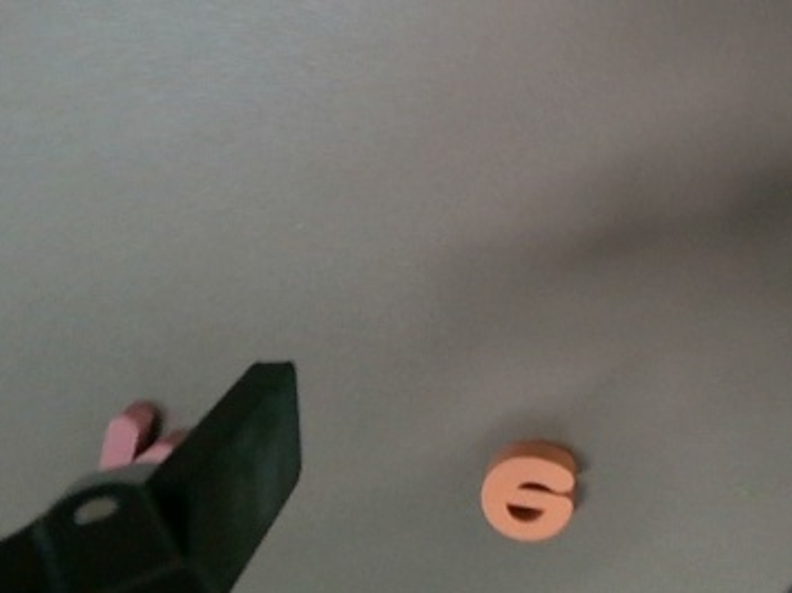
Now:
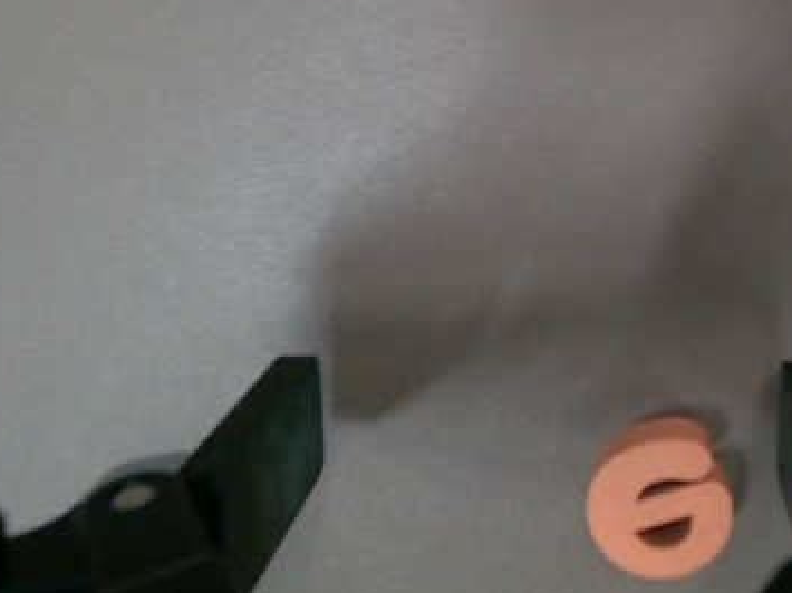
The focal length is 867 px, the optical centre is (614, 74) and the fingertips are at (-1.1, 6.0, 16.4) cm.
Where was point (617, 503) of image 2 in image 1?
[504, 487]
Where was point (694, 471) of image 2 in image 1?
[559, 484]
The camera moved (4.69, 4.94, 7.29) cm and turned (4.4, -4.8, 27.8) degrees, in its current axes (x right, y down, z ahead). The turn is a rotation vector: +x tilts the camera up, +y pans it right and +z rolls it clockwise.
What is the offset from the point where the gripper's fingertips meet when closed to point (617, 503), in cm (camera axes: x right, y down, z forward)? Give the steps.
Same point in image 1: (504, 487)
Lens distortion: small
Without the rotation = (504, 487) rotated by (-4.4, 4.8, -27.8) degrees = (802, 557)
Parallax in x = 802 − 617 = 185 px
Pixels from centre = 802 − 614 = 188 px
Depth = (focal length × move right − pixels from centre × move ahead) / parallax = (867 × 4.69 − 188 × 7.29) / 185 = (4066.23 − 1370.52) / 185 = 2695.71 / 185 = 14.6 cm
Right of the camera = (x − centre x) × depth / focal length = (617 − 614) × 14.6 / 867 = 0.1 cm
Down from the camera = (y − centre y) × depth / focal length = (503 − 74) × 14.6 / 867 = 7.2 cm
Offset = (right, down, depth) − fingertips = (0.1, 7.2, 14.6) − (-1.1, 6.0, 16.4) = (1.2, 1.2, -1.8) cm
If I closed now, would that point be between the fingertips? maybe
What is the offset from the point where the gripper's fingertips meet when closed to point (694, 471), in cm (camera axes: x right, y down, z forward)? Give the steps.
Same point in image 1: (559, 484)
Lens distortion: small
Without the rotation = (559, 484) rotated by (-4.4, 4.8, -27.8) degrees = (852, 529)
Parallax in x = 852 − 694 = 158 px
Pixels from centre = 852 − 614 = 238 px
Depth = (focal length × move right − pixels from centre × move ahead) / parallax = (867 × 4.69 − 238 × 7.29) / 158 = (4066.23 − 1735.02) / 158 = 2331.21 / 158 = 14.8 cm
Right of the camera = (x − centre x) × depth / focal length = (694 − 614) × 14.8 / 867 = 1.4 cm
Down from the camera = (y − centre y) × depth / focal length = (471 − 74) × 14.8 / 867 = 6.8 cm
Offset = (right, down, depth) − fingertips = (1.4, 6.8, 14.8) − (-1.1, 6.0, 16.4) = (2.5, 0.8, -1.6) cm
If I closed now, would that point be between the fingertips? maybe
